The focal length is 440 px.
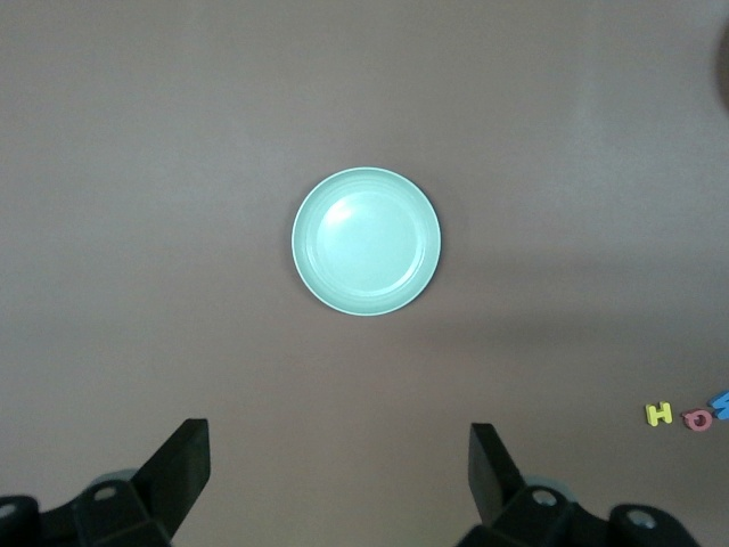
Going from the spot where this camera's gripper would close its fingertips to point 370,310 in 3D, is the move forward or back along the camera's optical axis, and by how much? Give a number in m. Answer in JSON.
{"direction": "forward", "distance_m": 0.446}

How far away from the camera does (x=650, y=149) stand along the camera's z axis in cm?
59.2

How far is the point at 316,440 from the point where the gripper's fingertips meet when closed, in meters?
0.53

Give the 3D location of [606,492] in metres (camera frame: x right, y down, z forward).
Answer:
(0.362, 0.325, 0.664)

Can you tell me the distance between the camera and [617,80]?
58.1 centimetres

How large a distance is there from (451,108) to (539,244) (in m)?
0.22

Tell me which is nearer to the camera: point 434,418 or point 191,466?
point 191,466

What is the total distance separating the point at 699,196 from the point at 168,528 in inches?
28.39

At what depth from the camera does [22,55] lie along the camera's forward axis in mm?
595

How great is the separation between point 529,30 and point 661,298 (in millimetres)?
411

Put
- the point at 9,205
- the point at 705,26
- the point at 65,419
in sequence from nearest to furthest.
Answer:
the point at 705,26 → the point at 9,205 → the point at 65,419

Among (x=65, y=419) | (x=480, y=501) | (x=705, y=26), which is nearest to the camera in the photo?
(x=480, y=501)

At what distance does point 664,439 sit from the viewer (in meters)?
0.65

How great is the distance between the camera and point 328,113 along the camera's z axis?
59.6 cm

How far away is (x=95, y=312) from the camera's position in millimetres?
642

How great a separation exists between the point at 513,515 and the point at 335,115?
1.877 feet

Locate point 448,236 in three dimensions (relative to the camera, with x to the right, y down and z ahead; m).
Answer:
(0.111, -0.058, 0.615)

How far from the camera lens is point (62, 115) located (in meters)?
0.60

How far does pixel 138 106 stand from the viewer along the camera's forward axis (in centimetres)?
60.1

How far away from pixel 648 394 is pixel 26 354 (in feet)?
3.02

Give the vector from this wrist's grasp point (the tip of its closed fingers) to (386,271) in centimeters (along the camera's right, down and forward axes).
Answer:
(3.6, -7.1, 45.3)

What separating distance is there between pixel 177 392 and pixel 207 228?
25.1cm

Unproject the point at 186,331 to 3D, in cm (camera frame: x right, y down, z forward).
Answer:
(-26.5, 7.7, 64.3)

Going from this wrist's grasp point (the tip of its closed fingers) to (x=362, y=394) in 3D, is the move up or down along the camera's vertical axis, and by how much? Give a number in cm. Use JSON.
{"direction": "down", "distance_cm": 10.9}

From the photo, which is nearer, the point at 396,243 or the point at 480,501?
the point at 480,501

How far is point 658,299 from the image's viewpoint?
620 mm
